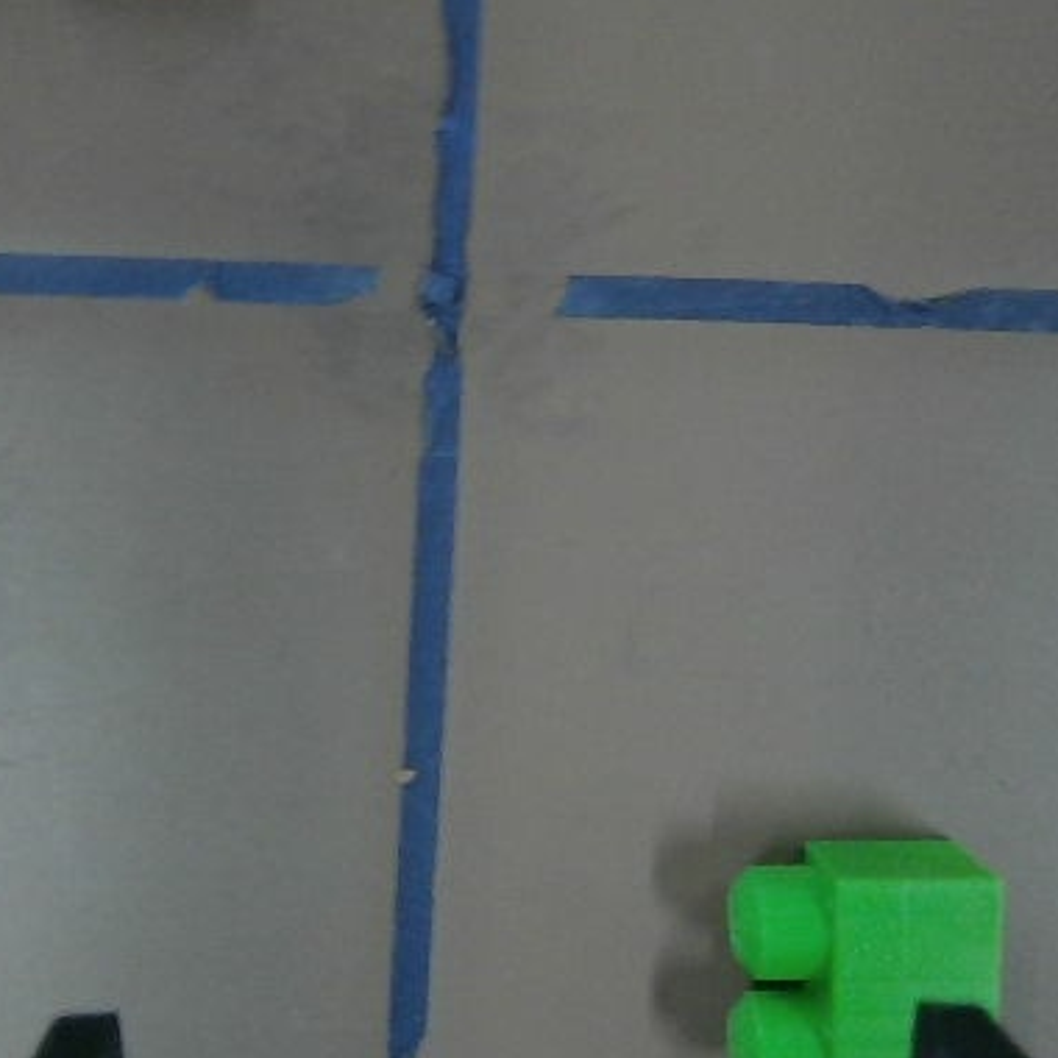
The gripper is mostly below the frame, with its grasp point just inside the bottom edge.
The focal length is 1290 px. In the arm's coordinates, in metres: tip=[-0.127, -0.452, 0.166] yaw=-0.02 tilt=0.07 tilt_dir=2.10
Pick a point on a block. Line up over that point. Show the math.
Block: at (858, 934)
Spot straight below the gripper: (491, 774)
Offset right in the image ≈ 0.082 m
Offset up in the image ≈ -0.030 m
Image right, in the arm's axes = (cos(yaw), sin(yaw)) = (cos(-0.02), sin(-0.02)) = (1.000, -0.020)
Image up, in the arm's axes = (-sin(yaw), cos(yaw)) = (0.020, 1.000)
Move = offset right · image right + offset up · image up = 0.082 · (1.000, -0.020) + (-0.030) · (0.020, 1.000) = (0.081, -0.032) m
Target = tip + move = (-0.127, -0.452) + (0.081, -0.032) = (-0.046, -0.484) m
Distance to move = √(0.081² + (-0.032)²) = 0.087 m
Lined up before the move (within 0.02 m)? 0.087 ≥ 0.02, so no
